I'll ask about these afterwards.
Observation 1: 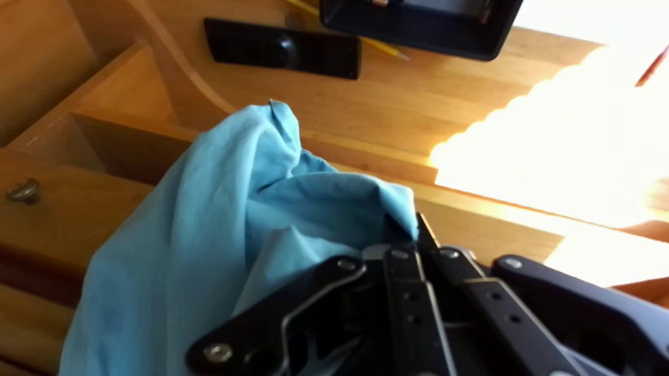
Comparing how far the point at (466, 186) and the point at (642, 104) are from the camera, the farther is the point at (466, 186).
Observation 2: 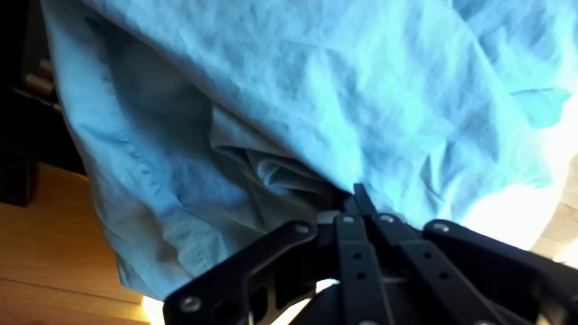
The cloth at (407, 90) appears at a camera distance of 16.3 centimeters.
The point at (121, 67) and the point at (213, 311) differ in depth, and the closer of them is the point at (213, 311).
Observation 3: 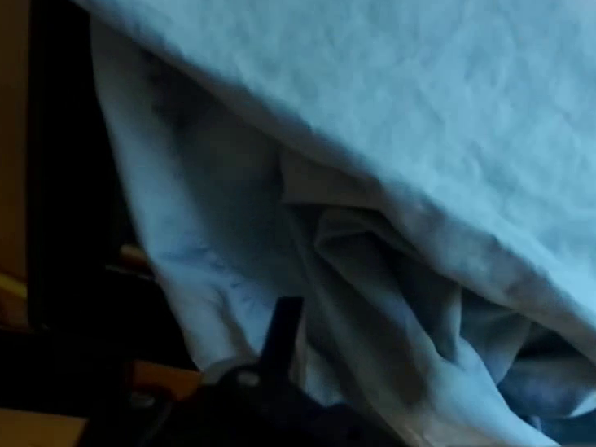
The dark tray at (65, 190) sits 25.7 centimeters from the camera.
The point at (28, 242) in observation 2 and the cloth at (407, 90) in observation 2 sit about 33.0 centimeters from each other.
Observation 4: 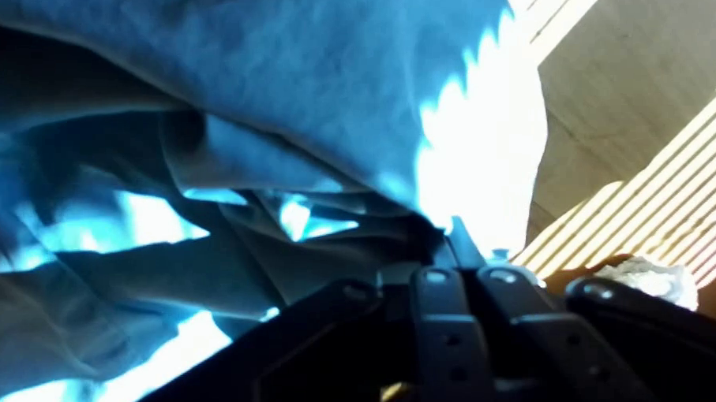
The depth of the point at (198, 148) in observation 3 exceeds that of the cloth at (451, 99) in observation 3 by 3.5 centimeters.
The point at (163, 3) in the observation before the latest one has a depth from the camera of 18.4 centimeters.
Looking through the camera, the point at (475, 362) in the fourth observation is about 9.4 centimeters away.
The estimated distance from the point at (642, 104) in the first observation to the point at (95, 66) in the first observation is 67.4 centimeters.
